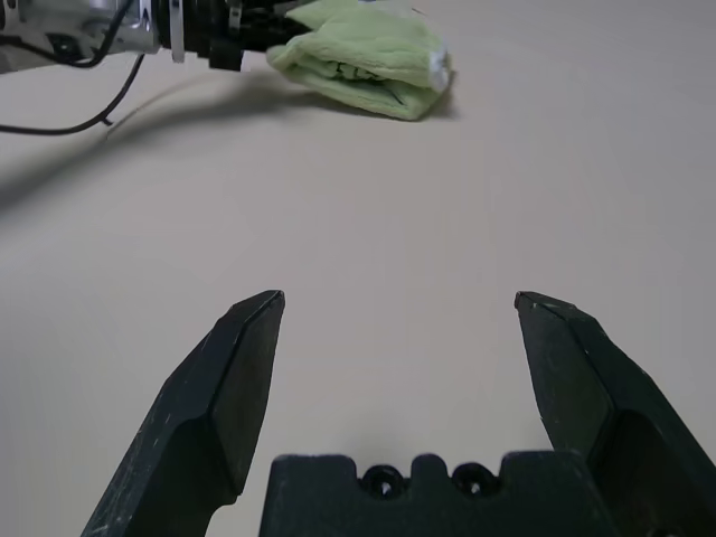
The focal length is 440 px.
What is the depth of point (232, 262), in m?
0.26
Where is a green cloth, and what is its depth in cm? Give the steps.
Position in the image: (374, 58)
Opposite edges: (310, 32), (448, 85)
Size in the image = √((448 - 310)² + (85 - 32)²) = 148 px
Actual size ≈ 12.6 cm
Depth = focal length · actual size / size in the image = 440 · 12.6 / 148 = 37.5 cm
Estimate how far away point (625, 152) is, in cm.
32.6
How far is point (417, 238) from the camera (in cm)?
26.1
